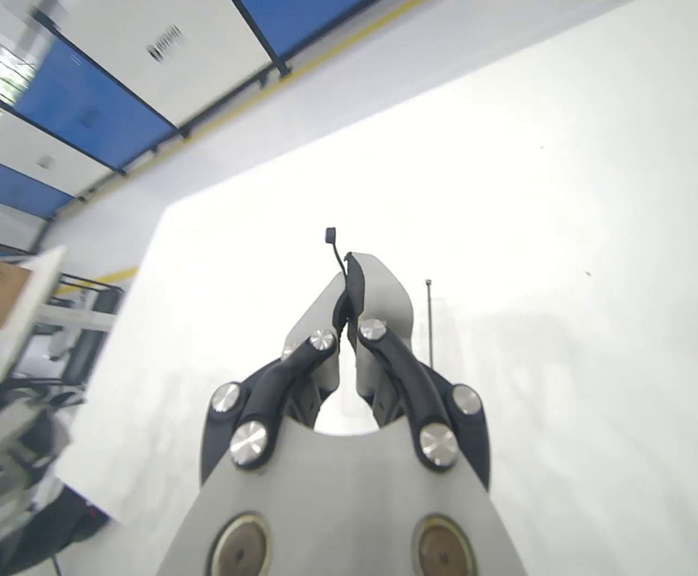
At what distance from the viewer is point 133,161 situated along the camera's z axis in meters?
2.605

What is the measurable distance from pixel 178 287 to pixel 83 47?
106.10 inches

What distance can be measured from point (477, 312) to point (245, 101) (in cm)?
254.7

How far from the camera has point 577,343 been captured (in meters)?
0.184

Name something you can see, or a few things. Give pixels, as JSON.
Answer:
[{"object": "black zip tie", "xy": [332, 240]}]

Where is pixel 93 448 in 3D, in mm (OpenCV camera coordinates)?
(-446, 291, 410)

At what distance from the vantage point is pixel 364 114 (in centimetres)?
134.6

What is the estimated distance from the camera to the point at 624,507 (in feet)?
0.484

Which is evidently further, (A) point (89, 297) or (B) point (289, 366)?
(A) point (89, 297)

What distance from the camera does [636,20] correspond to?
0.236 meters

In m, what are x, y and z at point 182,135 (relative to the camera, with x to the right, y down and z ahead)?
(-1.679, -1.394, 2.376)

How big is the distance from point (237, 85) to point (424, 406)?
277.9cm

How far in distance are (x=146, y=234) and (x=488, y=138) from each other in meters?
2.564

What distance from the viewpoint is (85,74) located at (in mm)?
1889

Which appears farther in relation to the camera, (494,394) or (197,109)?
(197,109)

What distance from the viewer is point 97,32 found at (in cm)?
167.7

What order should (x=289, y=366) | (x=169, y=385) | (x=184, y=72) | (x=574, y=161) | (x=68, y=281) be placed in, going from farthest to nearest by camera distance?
(x=184, y=72) > (x=68, y=281) > (x=169, y=385) > (x=574, y=161) > (x=289, y=366)

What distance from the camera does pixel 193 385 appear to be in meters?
0.355
